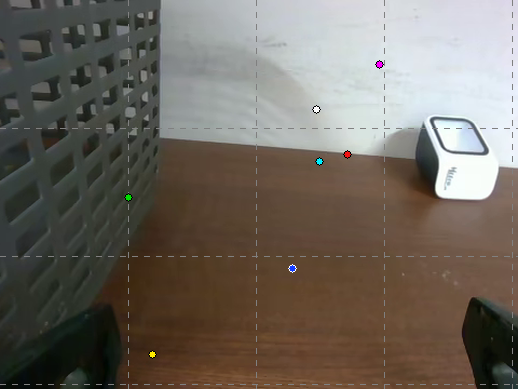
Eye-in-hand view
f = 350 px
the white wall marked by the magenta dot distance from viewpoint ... 54 centimetres
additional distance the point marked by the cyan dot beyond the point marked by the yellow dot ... 31 centimetres
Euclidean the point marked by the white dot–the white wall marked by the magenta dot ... 12 centimetres
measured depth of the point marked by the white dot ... 59 centimetres
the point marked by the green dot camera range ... 34 centimetres
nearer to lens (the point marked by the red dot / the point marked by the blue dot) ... The point marked by the blue dot
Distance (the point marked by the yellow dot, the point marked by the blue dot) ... 15 centimetres
